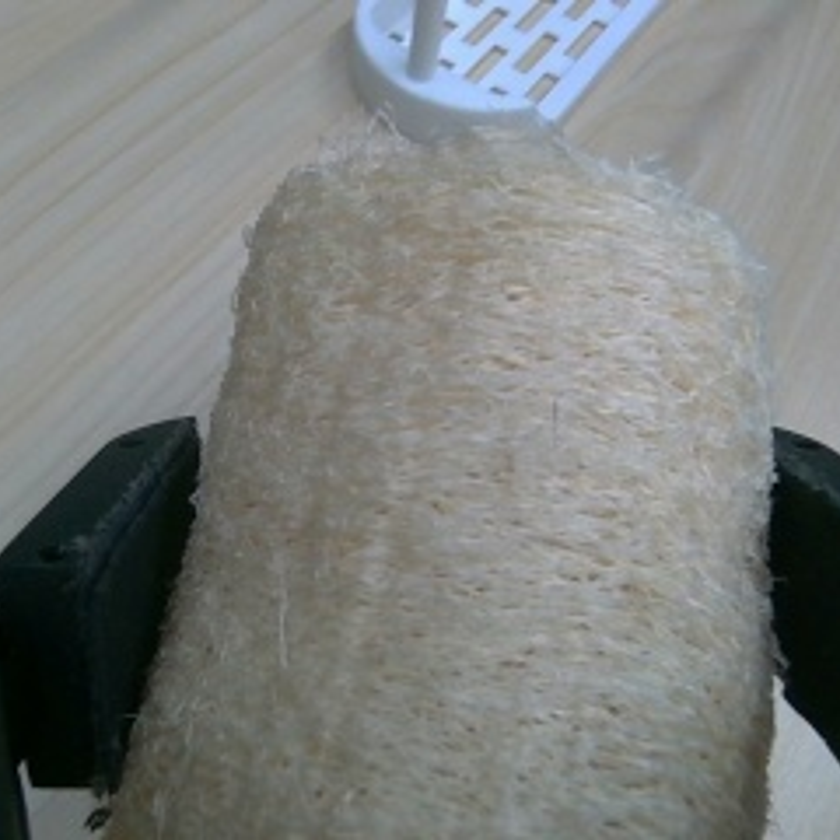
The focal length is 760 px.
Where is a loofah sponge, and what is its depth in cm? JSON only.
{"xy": [488, 509], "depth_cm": 6.2}
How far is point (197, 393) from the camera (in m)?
0.17
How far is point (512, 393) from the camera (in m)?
0.07
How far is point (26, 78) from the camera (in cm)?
21.2
